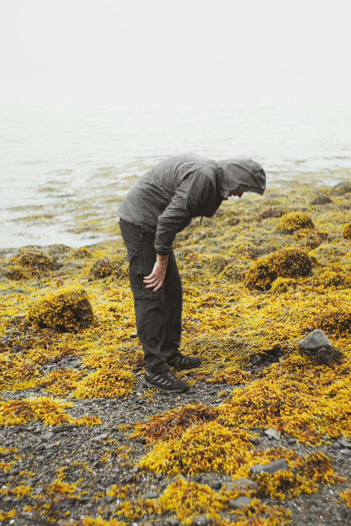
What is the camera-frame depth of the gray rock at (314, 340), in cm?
395.1
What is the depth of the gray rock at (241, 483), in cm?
253.3
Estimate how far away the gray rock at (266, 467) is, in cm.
264.5
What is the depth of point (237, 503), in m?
2.395
